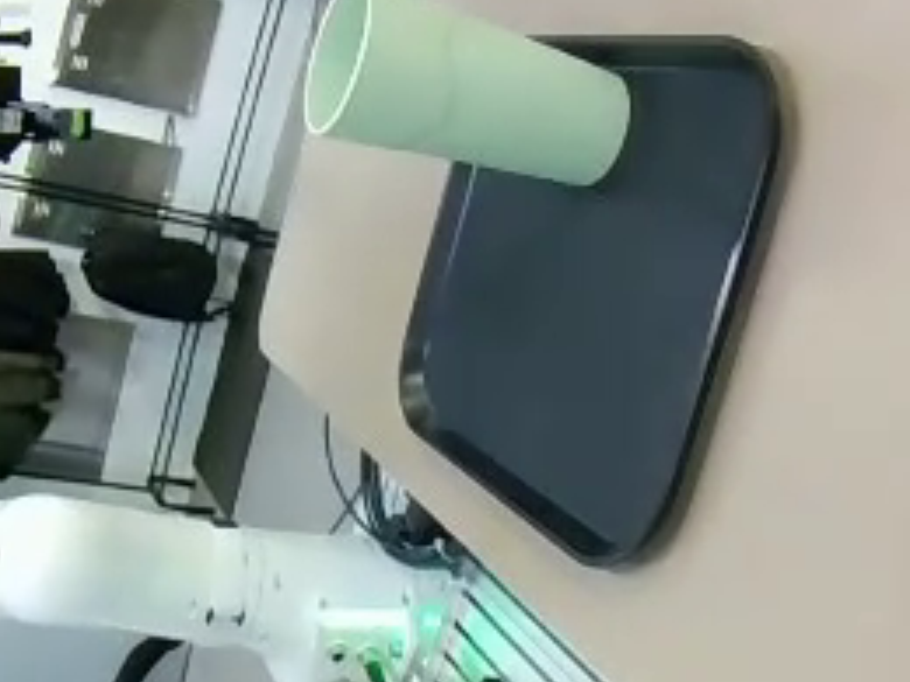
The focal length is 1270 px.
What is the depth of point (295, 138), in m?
4.458
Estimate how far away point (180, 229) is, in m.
4.334
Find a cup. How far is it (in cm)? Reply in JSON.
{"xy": [421, 75], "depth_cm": 59.2}
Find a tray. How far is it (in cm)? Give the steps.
Location: (575, 309)
Edges: (515, 512), (657, 39)
Size in the image = √((657 − 515)² + (512 − 39)²) = 494 px
Actual size ≈ 26.4 cm
Distance = focal length × actual size ÷ size in the image = 1270 × 26.4 ÷ 494 = 67.9 cm
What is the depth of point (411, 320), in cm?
85.1
